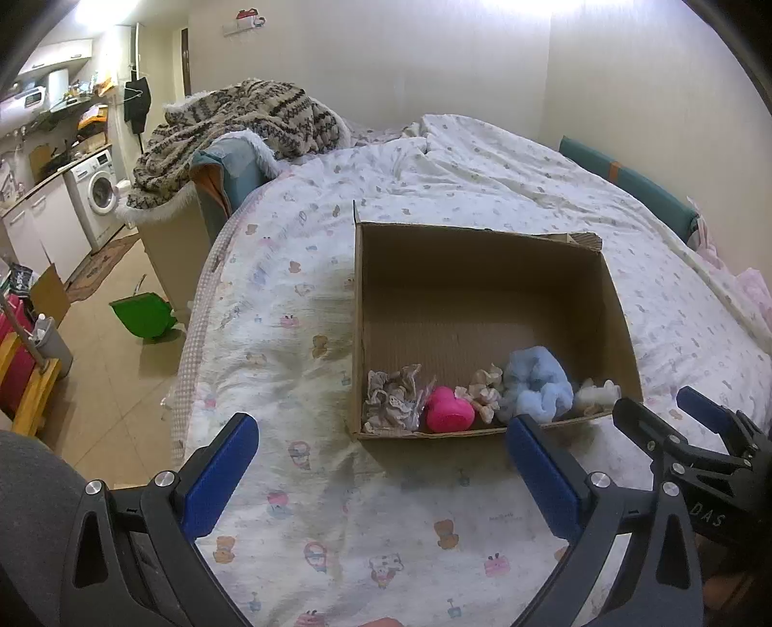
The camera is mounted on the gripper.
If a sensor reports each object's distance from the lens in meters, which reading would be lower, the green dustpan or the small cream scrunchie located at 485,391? The small cream scrunchie
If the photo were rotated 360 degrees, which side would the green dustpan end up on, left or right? Left
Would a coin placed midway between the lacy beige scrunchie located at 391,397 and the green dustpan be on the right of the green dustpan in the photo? Yes
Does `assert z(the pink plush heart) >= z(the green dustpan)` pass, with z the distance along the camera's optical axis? No
